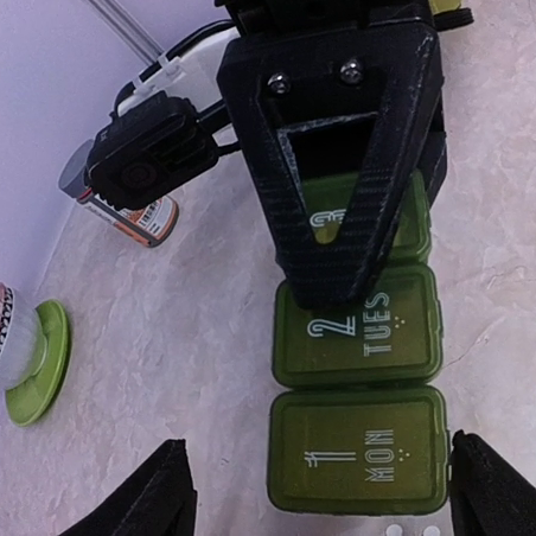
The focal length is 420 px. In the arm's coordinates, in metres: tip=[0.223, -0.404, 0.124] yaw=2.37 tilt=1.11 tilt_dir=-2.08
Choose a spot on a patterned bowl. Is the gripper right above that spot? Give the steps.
Patterned bowl: at (7, 339)
Spot straight below the gripper: (320, 459)
Gap right in the image ≈ -0.373 m
Gap up in the image ≈ 0.108 m
Image right, in the arm's axes = (cos(yaw), sin(yaw)) = (cos(2.37), sin(2.37)) = (-0.717, 0.697)
Image up, in the arm's axes = (-sin(yaw), cos(yaw)) = (-0.697, -0.717)
Move = gap right × image right + gap up × image up = -0.373 × (-0.717, 0.697) + 0.108 × (-0.697, -0.717) = (0.192, -0.337) m
New position = tip + move = (0.223, -0.404) + (0.192, -0.337) = (0.415, -0.741) m
Distance to move = √(0.192² + (-0.337)²) = 0.388 m
Lined up (within 0.02 m)? 0.388 ≥ 0.02, so no
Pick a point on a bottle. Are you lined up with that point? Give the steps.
Bottle: at (150, 227)
Spot straight below the gripper: (320, 459)
Gap right in the image ≈ -0.215 m
Gap up in the image ≈ 0.211 m
Image right, in the arm's axes = (cos(yaw), sin(yaw)) = (cos(2.37), sin(2.37)) = (-0.717, 0.697)
Image up, in the arm's axes = (-sin(yaw), cos(yaw)) = (-0.697, -0.717)
Move = gap right × image right + gap up × image up = -0.215 × (-0.717, 0.697) + 0.211 × (-0.697, -0.717) = (0.007, -0.301) m
New position = tip + move = (0.223, -0.404) + (0.007, -0.301) = (0.230, -0.705) m
Distance to move = √(0.007² + (-0.301)²) = 0.301 m
Lined up (within 0.02 m)? 0.301 ≥ 0.02, so no
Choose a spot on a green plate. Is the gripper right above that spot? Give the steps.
Green plate: at (33, 396)
Spot straight below the gripper: (320, 459)
Gap right in the image ≈ -0.412 m
Gap up in the image ≈ 0.069 m
Image right, in the arm's axes = (cos(yaw), sin(yaw)) = (cos(2.37), sin(2.37)) = (-0.717, 0.697)
Image up, in the arm's axes = (-sin(yaw), cos(yaw)) = (-0.697, -0.717)
Move = gap right × image right + gap up × image up = -0.412 × (-0.717, 0.697) + 0.069 × (-0.697, -0.717) = (0.247, -0.337) m
New position = tip + move = (0.223, -0.404) + (0.247, -0.337) = (0.470, -0.741) m
Distance to move = √(0.247² + (-0.337)²) = 0.418 m
Lined up (within 0.02 m)? 0.418 ≥ 0.02, so no
